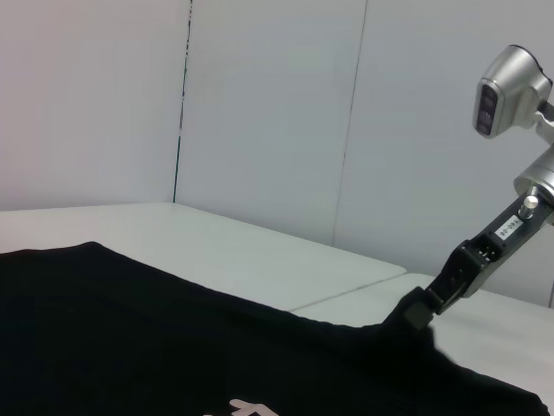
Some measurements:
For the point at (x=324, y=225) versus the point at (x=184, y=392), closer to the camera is the point at (x=184, y=392).
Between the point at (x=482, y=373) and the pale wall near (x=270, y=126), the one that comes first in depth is the point at (x=482, y=373).
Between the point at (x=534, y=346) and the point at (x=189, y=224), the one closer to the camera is the point at (x=534, y=346).
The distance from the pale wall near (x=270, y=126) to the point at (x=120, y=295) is 0.546 meters.
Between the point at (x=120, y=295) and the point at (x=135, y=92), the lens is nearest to the point at (x=120, y=295).
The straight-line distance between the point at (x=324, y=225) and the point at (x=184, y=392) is 0.636 meters.
